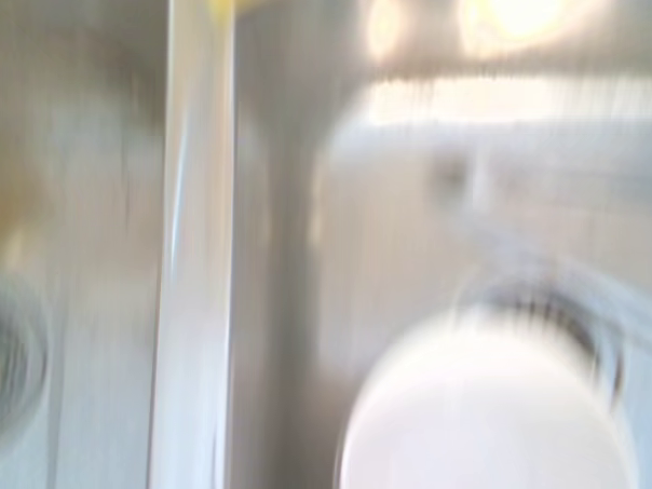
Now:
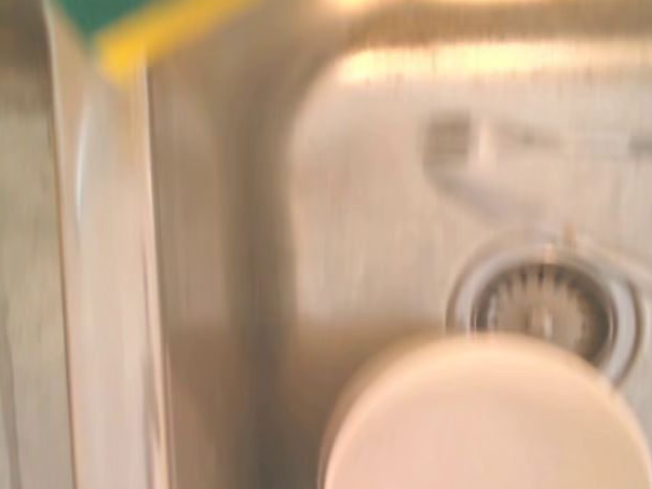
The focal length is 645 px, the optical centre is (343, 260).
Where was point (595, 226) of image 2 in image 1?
[578, 262]
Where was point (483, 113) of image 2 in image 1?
[479, 167]
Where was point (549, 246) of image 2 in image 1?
[539, 277]
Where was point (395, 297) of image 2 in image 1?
[404, 315]
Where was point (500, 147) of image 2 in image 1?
[494, 194]
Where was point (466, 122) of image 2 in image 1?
[465, 173]
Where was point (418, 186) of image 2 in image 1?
[425, 222]
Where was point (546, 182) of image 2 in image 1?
[534, 224]
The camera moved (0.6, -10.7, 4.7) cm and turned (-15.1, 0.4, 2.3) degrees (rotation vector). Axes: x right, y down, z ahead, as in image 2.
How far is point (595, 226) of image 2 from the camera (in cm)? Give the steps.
Match in image 1: (578, 262)
Lens distortion: small
Corrected for the turn = (578, 262) rotated by (15.1, -0.4, -2.3) degrees = (578, 78)
Shift in y = 78 - 226 = -148 px
Pixels from centre = 78 - 260 = -182 px
Depth = (focal length * move down - pixels from centre * move ahead) / shift = (645 * (-10.7) - (-182) * 4.7) / (-148) = (-6901.5 - (-855.4)) / (-148) = -6046.1 / (-148) = 40.9 cm
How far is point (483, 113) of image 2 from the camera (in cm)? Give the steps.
Match in image 1: (479, 167)
Lens distortion: small
Corrected for the turn = (479, 167) rotated by (15.1, -0.4, -2.3) degrees = (477, -23)
Shift in y = -23 - 113 = -136 px
Pixels from centre = -23 - 260 = -283 px
Depth = (focal length * move down - pixels from centre * move ahead) / shift = (645 * (-10.7) - (-283) * 4.7) / (-136) = (-6901.5 - (-1330.1)) / (-136) = -5571.4 / (-136) = 41.0 cm
